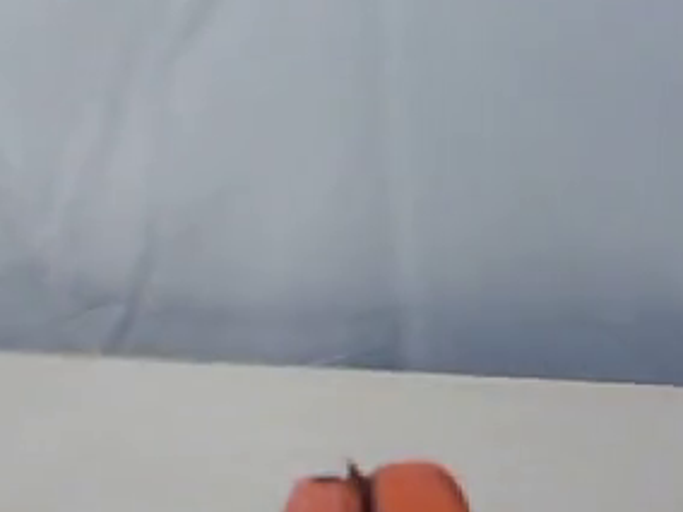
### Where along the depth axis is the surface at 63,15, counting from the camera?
744 mm

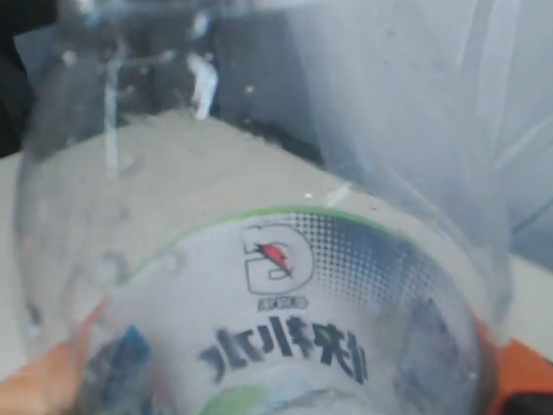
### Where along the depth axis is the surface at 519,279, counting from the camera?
484 mm

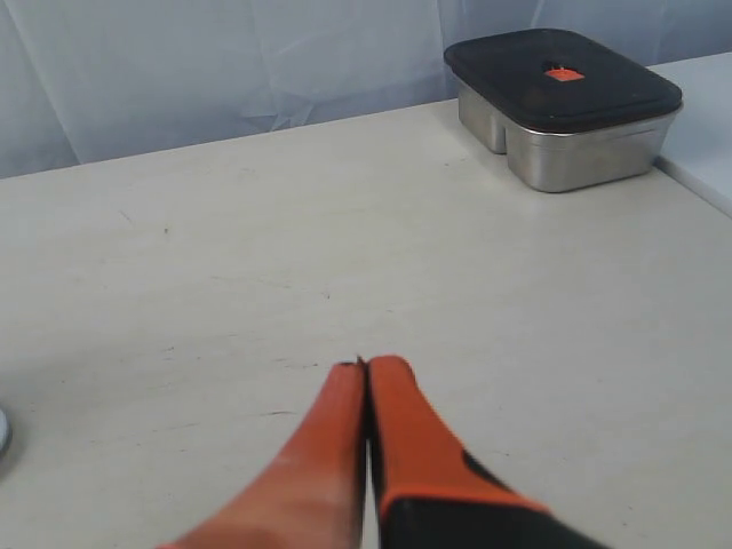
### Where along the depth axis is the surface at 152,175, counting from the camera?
591 mm

